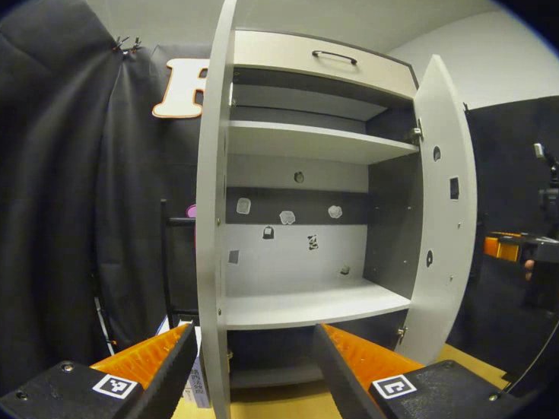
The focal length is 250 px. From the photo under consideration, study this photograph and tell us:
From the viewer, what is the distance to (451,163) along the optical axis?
418mm

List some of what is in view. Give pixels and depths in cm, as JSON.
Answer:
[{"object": "grey cabinet", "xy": [304, 302], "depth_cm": 56.7}, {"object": "top drawer", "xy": [326, 65], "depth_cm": 46.5}]

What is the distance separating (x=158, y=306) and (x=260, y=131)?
0.715 metres

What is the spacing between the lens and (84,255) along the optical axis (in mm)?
538

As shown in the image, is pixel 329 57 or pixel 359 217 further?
pixel 359 217

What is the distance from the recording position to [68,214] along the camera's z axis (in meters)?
0.477

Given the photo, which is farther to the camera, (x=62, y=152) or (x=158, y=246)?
(x=158, y=246)

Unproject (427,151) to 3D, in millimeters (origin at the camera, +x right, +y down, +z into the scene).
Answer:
(356, -160, 493)

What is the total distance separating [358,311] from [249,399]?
404 millimetres

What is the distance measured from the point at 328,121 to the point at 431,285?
0.623m

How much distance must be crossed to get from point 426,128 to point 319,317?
558 mm

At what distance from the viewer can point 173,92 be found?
688 millimetres

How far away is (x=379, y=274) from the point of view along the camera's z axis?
0.678 metres

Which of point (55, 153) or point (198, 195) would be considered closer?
point (198, 195)

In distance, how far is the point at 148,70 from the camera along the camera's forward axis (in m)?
0.665

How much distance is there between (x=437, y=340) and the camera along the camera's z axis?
1.211 ft

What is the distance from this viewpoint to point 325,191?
745mm

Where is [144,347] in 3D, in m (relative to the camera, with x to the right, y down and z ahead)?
(-0.068, 0.081, 0.093)
